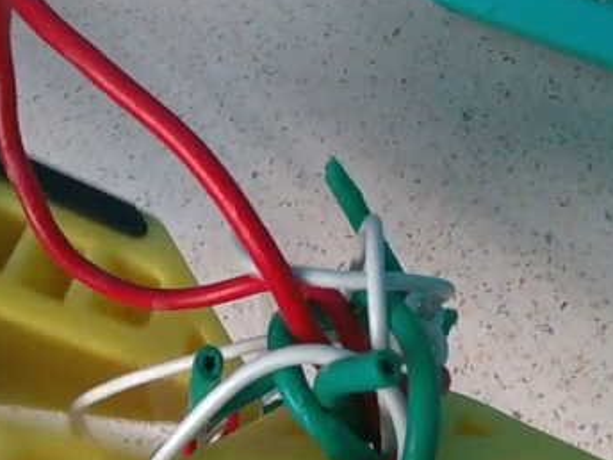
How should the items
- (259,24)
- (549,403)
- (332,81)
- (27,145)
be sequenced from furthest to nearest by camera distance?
(27,145) > (259,24) > (332,81) > (549,403)

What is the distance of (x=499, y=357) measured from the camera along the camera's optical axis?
0.289 meters

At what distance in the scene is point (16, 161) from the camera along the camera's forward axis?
0.356 ft

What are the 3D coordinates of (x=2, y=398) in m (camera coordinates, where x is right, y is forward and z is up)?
(-0.052, 0.128, -0.029)

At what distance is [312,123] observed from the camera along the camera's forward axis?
362mm

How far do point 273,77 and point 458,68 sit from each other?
4.13 inches

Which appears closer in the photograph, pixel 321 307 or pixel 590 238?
pixel 321 307

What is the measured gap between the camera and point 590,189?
289 millimetres

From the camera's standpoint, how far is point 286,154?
1.196ft

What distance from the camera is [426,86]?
13.30 inches

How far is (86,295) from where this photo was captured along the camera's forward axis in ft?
0.377

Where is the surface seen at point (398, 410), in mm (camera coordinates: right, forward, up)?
(9, 68, -17)

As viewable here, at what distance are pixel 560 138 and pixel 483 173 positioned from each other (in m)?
0.038

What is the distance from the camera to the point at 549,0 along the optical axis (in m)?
0.207

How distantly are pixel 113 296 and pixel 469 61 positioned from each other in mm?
263

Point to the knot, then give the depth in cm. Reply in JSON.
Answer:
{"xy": [375, 352], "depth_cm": 6.9}

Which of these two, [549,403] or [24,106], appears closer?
[549,403]

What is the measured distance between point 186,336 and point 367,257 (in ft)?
0.156
